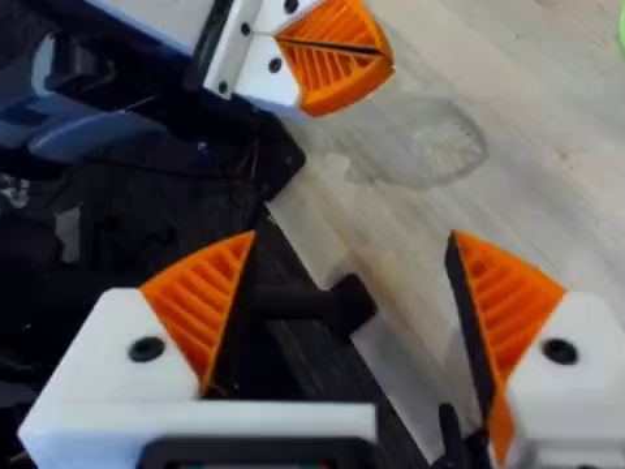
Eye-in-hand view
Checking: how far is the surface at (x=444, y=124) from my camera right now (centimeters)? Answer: 41.6
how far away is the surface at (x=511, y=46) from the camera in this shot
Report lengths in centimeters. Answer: 39.2
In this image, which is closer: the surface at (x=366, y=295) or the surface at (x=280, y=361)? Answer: surface at (x=366, y=295)
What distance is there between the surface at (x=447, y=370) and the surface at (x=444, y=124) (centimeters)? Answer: 21.2
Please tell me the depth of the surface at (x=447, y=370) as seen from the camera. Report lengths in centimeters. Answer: 38.4
